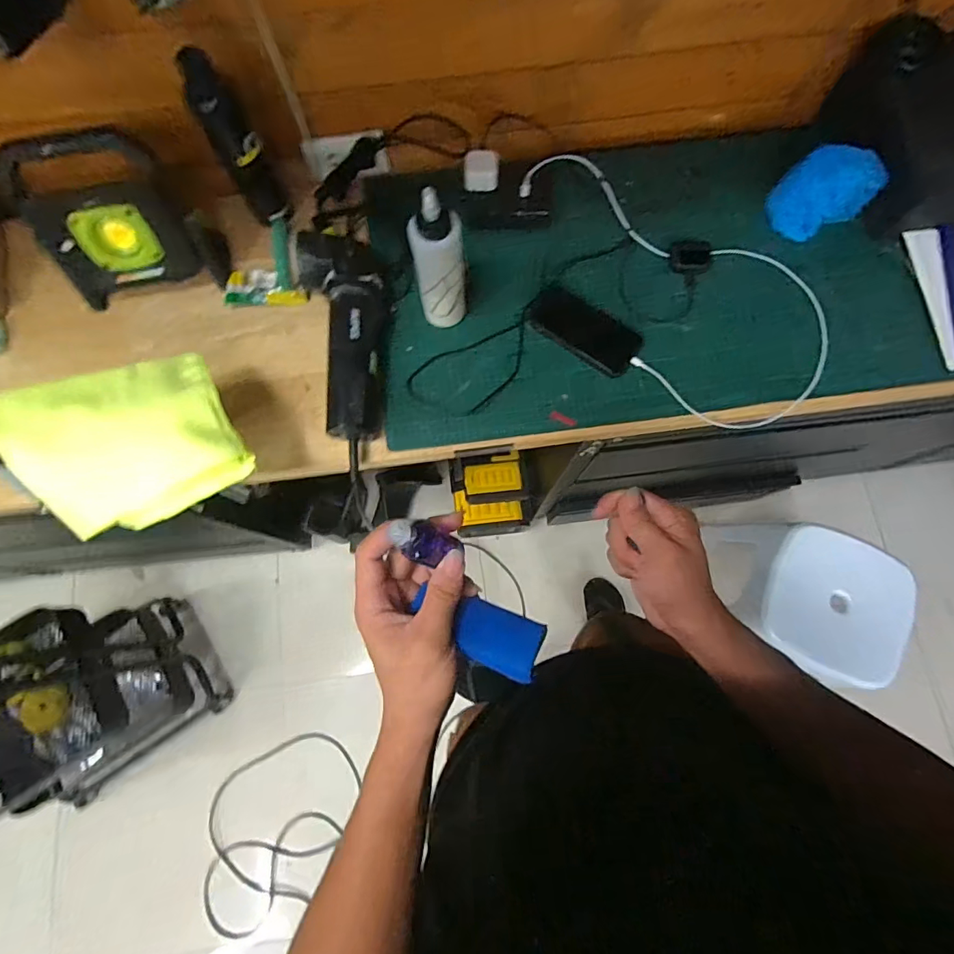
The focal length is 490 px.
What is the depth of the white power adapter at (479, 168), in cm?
70.7
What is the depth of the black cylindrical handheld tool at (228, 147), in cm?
63.6
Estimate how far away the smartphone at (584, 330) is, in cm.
68.6
